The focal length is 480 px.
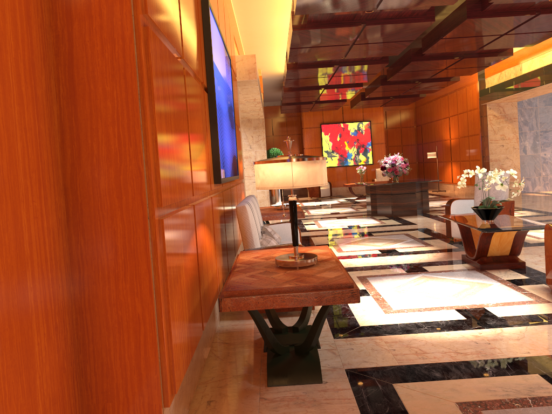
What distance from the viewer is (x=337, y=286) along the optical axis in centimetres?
247

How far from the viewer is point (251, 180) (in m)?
14.2

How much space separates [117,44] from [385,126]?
20.1 meters

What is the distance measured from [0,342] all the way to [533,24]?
8.66 m

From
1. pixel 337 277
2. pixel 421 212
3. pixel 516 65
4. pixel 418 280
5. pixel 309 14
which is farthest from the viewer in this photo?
pixel 516 65

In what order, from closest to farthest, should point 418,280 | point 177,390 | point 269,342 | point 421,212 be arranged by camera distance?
point 177,390
point 269,342
point 418,280
point 421,212

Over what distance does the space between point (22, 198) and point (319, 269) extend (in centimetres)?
172

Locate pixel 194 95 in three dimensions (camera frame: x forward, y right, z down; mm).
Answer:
(3087, -524, -599)

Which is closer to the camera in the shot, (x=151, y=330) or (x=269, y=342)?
(x=151, y=330)

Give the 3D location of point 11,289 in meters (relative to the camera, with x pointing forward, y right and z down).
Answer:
(1.50, -0.83, 0.32)

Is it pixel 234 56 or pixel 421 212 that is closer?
pixel 234 56

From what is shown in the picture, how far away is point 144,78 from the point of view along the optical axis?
6.35 feet

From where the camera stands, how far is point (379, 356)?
9.86ft

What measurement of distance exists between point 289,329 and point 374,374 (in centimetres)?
75

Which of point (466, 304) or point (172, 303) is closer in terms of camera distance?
point (172, 303)

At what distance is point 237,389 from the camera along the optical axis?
2674 millimetres

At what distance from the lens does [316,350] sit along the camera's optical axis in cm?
291

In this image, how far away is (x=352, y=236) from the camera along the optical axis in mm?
7981

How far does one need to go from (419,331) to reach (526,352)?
702 millimetres

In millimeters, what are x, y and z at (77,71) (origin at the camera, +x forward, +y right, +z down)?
(1902, -791, -464)

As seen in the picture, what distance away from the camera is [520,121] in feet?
47.1

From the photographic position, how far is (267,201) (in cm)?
1428

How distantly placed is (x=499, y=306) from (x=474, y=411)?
1.75 m
